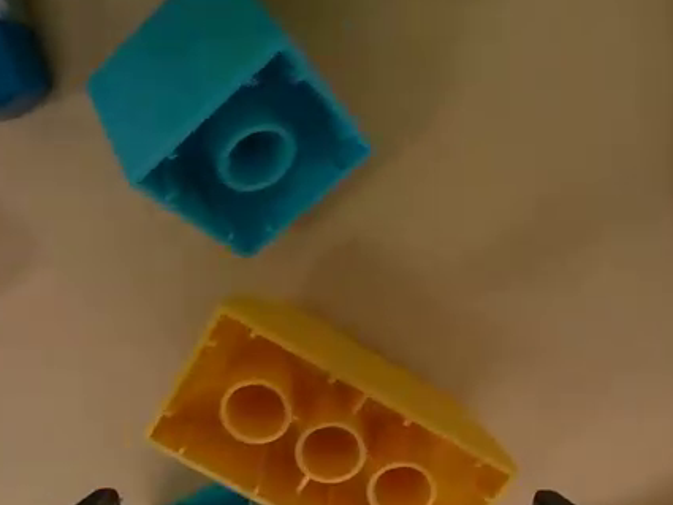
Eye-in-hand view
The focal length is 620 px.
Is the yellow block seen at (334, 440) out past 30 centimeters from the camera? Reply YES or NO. NO.
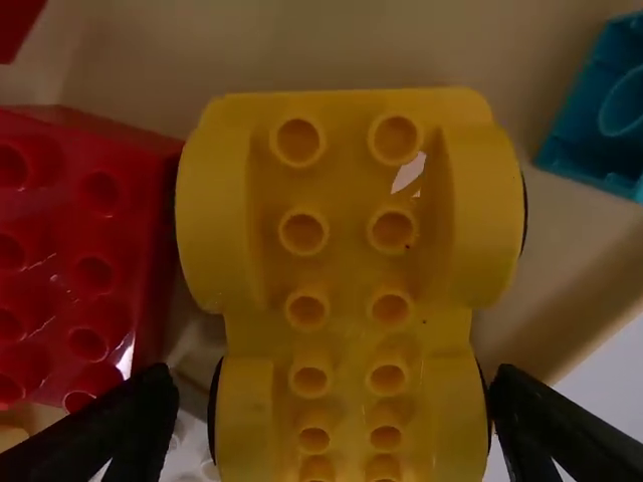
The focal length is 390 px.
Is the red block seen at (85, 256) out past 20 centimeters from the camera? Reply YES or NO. NO.
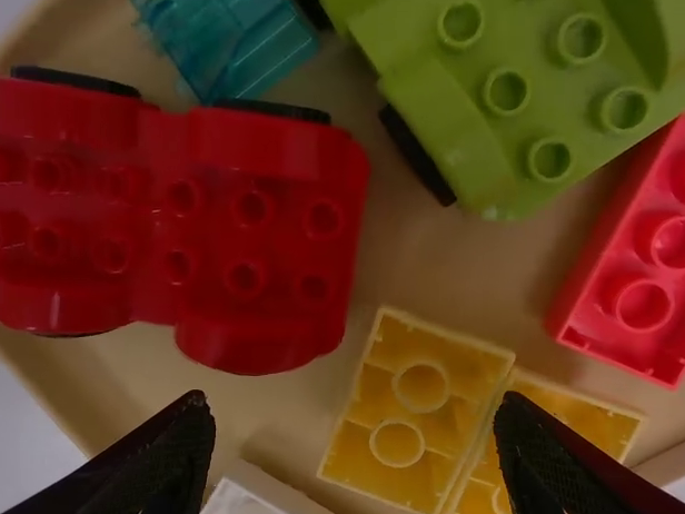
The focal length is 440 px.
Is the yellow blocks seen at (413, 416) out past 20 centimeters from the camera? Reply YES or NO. NO.
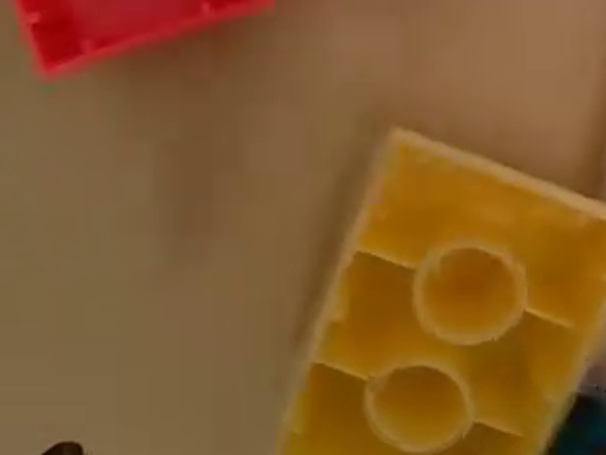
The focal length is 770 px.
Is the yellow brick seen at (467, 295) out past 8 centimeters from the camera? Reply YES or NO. YES.
